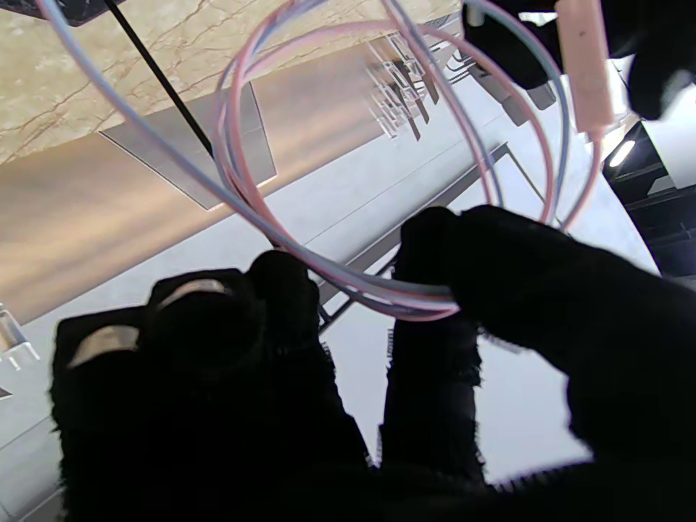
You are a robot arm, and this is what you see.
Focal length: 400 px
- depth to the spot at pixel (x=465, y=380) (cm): 11.2
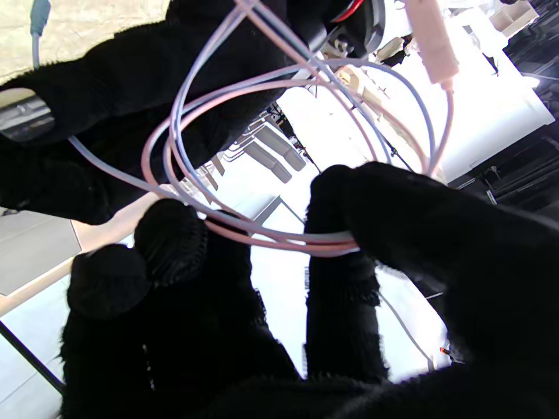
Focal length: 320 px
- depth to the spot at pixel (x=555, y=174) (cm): 380.9
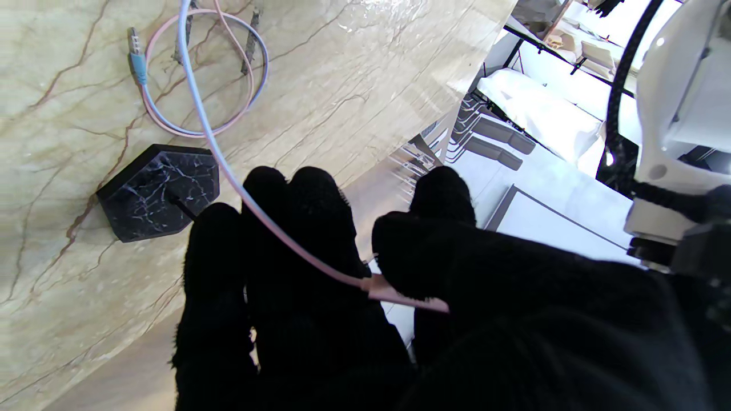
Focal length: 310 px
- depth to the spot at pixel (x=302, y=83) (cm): 32.3
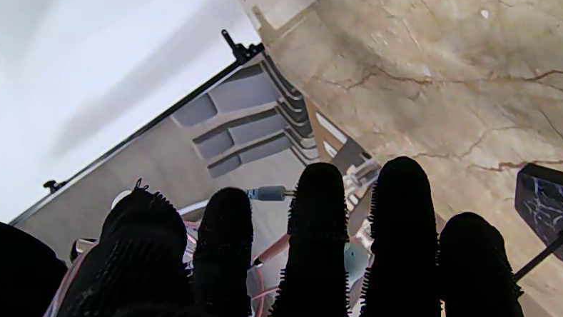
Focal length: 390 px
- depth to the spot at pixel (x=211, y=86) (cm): 94.4
